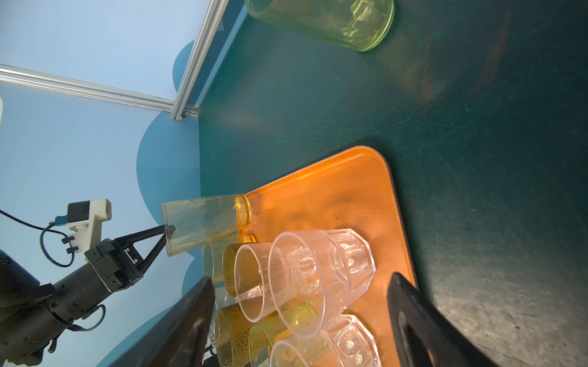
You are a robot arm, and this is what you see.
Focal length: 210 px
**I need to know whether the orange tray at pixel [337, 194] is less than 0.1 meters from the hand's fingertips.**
no

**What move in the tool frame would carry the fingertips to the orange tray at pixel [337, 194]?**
right by 0.058 meters, down by 0.061 meters, forward by 0.164 meters

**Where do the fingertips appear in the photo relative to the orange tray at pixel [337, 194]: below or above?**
below

